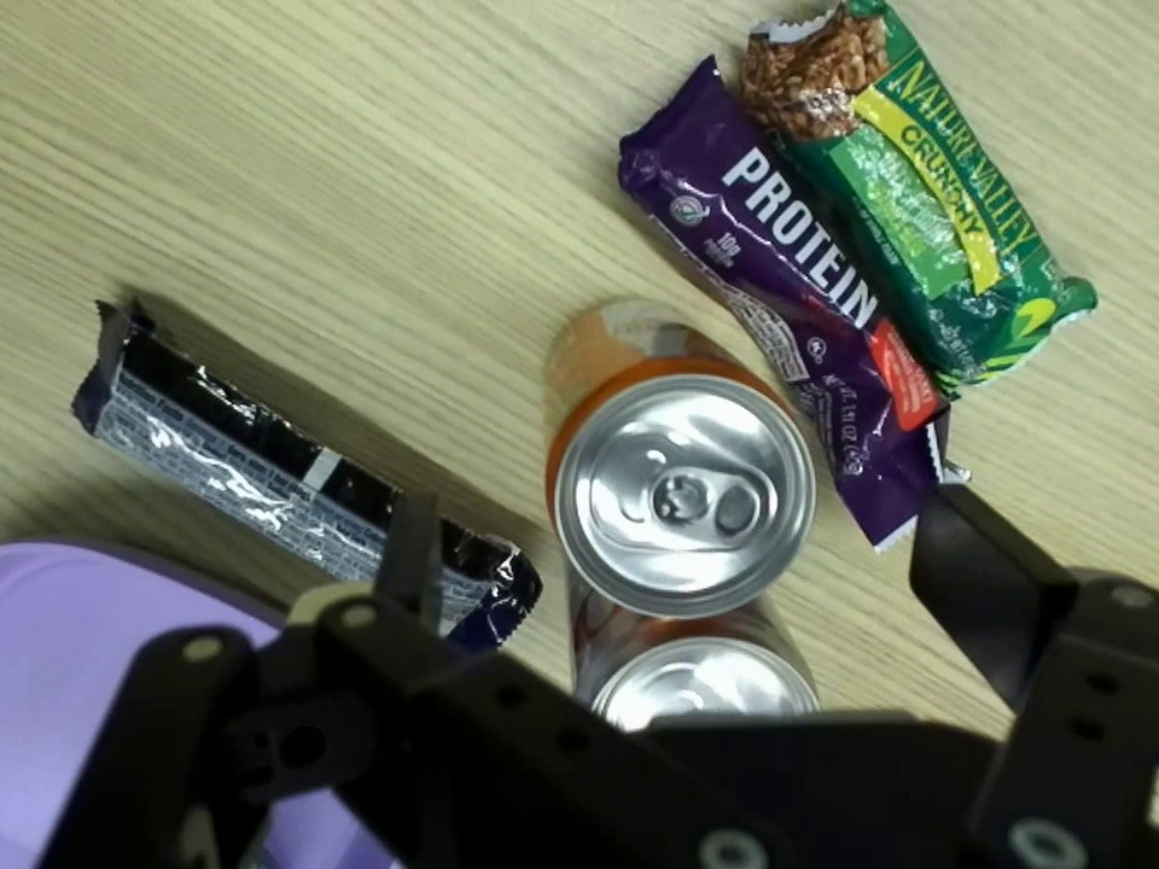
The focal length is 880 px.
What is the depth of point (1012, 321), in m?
0.252
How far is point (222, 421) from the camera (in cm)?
26.9
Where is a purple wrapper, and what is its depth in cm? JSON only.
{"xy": [705, 179], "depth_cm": 23.8}
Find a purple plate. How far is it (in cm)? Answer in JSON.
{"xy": [13, 637], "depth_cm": 30.7}
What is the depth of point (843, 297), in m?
0.242
